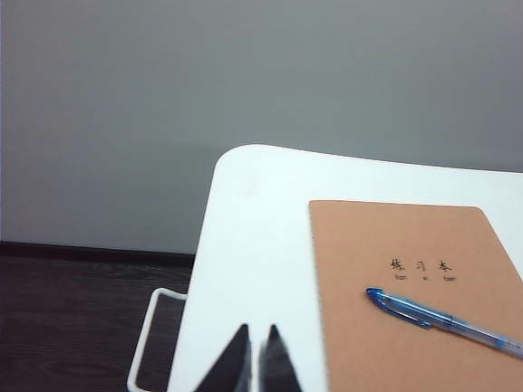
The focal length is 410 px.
Give the distance from the end effector fingertips to the pen.

25.4 centimeters

Give the distance from the end effector fingertips to the notebook.

31.1 centimeters

